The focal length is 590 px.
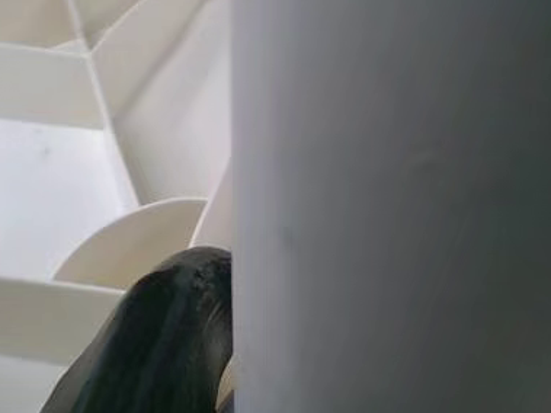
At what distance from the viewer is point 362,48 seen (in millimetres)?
45

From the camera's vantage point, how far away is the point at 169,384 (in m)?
0.062

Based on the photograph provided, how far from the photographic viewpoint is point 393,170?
4.6 cm

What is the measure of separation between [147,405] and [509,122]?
43mm

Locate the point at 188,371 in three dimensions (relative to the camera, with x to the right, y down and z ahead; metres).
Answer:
(-0.010, 0.018, 0.065)

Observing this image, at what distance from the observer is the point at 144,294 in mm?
72

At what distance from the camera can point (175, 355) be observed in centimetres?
6.4

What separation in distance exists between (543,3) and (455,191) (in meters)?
0.015

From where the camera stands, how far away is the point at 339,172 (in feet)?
0.160

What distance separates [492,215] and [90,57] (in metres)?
0.209

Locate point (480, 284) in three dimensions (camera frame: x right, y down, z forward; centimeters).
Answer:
(1.7, 0.6, 4.7)

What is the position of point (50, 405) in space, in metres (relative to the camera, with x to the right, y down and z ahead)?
(-0.024, 0.021, 0.063)

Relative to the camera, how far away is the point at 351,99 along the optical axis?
0.046m

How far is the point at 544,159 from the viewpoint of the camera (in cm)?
4.2

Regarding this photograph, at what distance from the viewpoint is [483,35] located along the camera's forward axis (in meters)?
0.040
